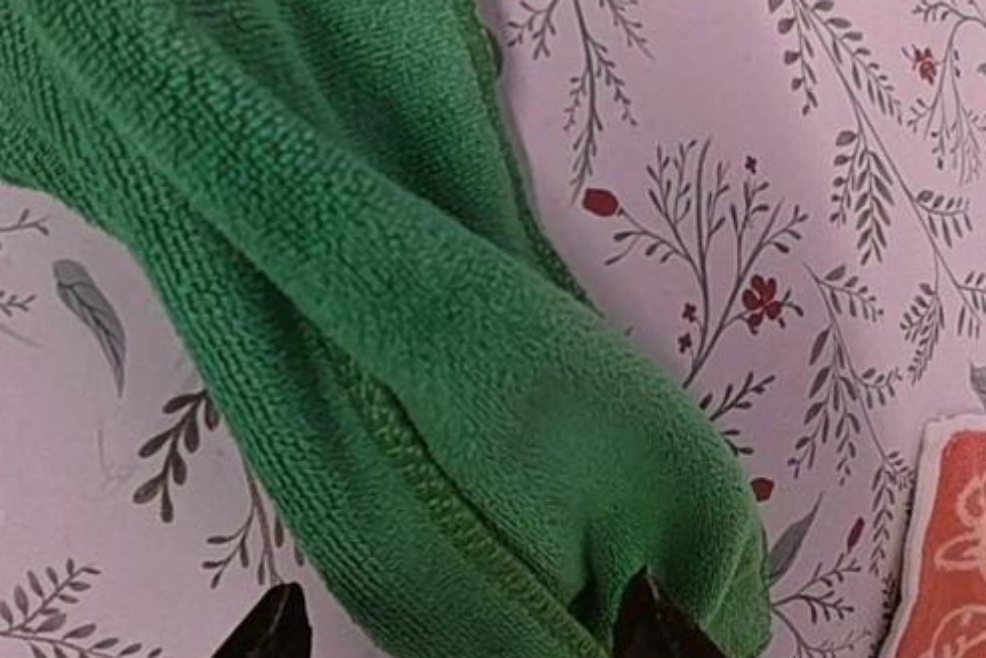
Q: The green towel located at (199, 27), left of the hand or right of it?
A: Left, I think.
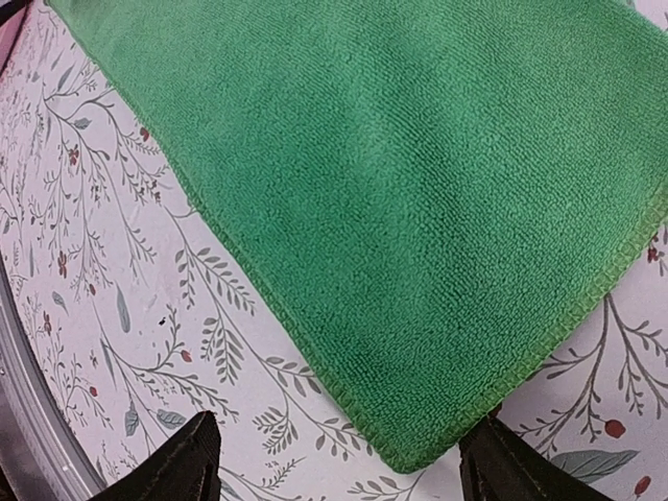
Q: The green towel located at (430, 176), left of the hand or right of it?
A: Right, I think.
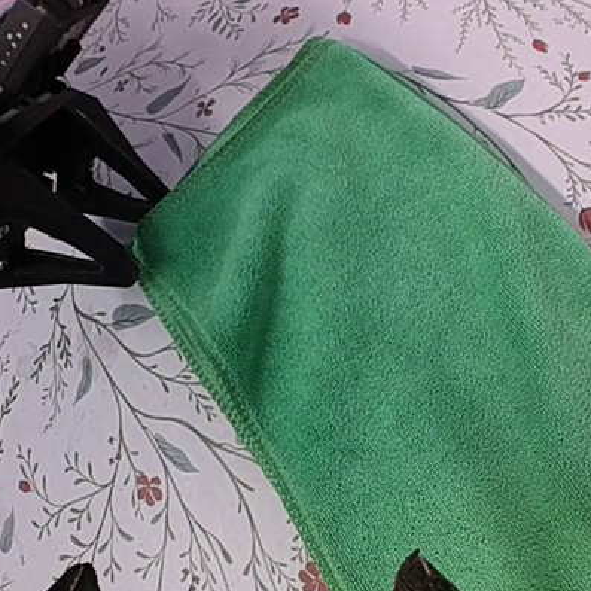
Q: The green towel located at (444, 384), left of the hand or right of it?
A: Right, I think.
